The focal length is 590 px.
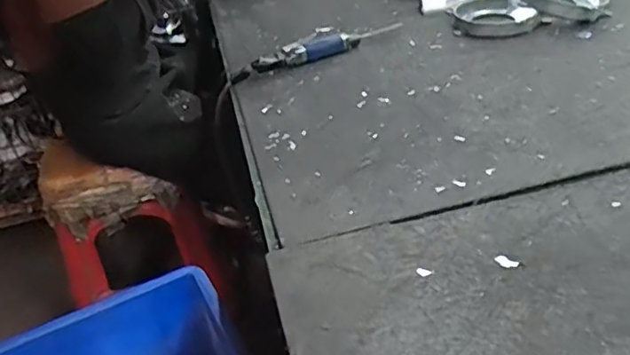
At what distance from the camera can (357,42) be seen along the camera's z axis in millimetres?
1082

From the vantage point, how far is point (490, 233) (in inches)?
24.00

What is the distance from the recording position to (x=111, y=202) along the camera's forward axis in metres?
1.208

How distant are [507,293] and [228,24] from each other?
944 millimetres

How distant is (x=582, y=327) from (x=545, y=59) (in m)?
0.563

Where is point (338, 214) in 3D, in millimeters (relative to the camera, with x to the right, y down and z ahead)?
(27, 42, 668)

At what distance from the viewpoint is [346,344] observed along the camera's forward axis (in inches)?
20.04

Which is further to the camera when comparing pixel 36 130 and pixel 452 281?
pixel 36 130

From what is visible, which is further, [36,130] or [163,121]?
[36,130]

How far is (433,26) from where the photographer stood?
1.134 m

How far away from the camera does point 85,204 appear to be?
46.84 inches

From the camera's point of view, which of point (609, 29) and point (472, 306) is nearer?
point (472, 306)

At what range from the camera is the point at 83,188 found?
46.10 inches

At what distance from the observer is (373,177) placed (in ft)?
2.406

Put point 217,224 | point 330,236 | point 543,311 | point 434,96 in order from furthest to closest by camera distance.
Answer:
point 217,224
point 434,96
point 330,236
point 543,311

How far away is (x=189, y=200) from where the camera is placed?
4.297ft

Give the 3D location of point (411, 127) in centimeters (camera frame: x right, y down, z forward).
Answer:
(13.3, -6.9, 81.7)

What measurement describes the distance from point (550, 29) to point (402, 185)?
534 mm

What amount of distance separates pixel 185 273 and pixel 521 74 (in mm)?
588

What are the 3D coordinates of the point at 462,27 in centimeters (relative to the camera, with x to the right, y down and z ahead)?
(27.0, -27.5, 108.5)

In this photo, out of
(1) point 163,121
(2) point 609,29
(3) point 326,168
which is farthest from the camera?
(1) point 163,121

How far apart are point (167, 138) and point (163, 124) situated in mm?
30

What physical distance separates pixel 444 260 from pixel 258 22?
0.813m
